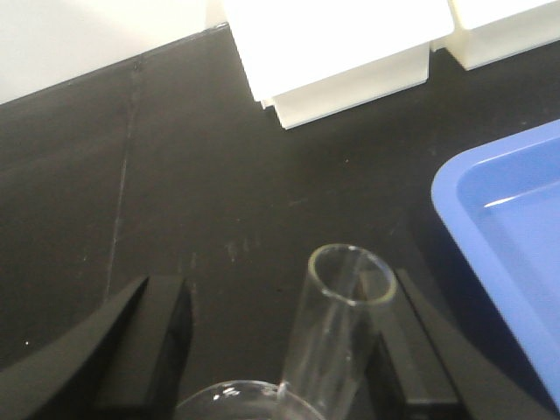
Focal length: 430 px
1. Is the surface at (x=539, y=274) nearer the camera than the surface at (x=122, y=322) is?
No.
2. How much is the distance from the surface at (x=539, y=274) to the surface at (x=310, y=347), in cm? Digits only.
19.1
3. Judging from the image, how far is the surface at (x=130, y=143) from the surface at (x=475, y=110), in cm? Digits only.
33.3
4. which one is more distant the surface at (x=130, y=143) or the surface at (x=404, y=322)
surface at (x=130, y=143)
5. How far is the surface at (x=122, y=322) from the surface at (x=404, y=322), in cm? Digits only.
5.9
